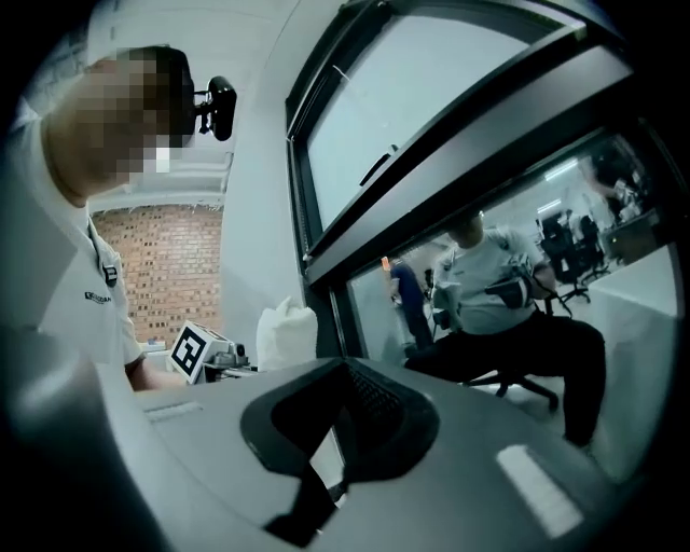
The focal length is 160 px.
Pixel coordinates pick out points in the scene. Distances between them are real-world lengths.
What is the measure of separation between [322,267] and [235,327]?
1.066ft

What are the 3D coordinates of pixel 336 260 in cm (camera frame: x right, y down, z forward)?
(-2.2, -4.0, 42.4)

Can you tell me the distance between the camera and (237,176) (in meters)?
0.568

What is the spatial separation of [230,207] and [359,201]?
517 millimetres

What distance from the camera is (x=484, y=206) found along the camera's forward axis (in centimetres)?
22.6

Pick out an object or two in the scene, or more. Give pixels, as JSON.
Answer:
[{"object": "seated person", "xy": [507, 314]}]

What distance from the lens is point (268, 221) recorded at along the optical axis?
1.925 ft

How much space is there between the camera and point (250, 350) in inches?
16.66

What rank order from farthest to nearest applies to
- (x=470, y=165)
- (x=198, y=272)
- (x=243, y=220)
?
(x=198, y=272)
(x=243, y=220)
(x=470, y=165)

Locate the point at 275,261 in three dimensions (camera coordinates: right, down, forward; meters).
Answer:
(-0.251, -0.050, 0.555)

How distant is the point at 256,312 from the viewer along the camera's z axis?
0.470 m

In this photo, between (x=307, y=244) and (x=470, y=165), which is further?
(x=307, y=244)

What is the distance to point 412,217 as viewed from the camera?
258 millimetres

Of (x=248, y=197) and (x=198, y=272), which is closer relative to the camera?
(x=248, y=197)

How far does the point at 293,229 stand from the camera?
0.625 meters

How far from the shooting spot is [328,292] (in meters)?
0.622

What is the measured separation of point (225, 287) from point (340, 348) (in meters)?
0.445

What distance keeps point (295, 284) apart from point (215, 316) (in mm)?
1546
